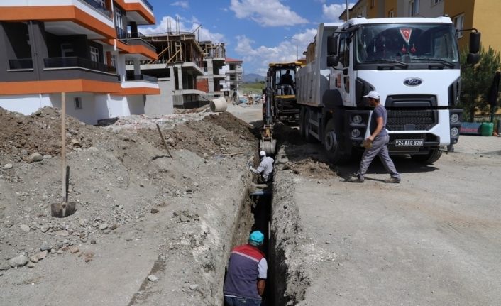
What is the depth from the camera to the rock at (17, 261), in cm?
457.0
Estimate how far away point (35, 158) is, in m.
6.64
